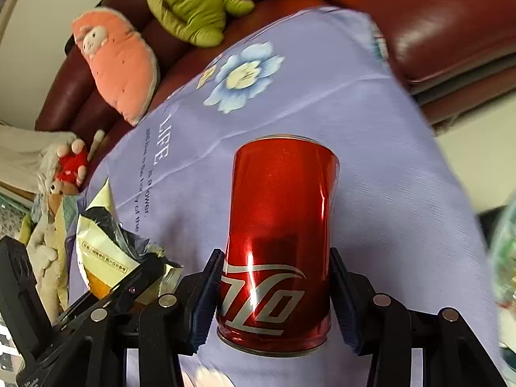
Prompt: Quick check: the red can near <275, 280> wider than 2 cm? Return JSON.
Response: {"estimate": true}

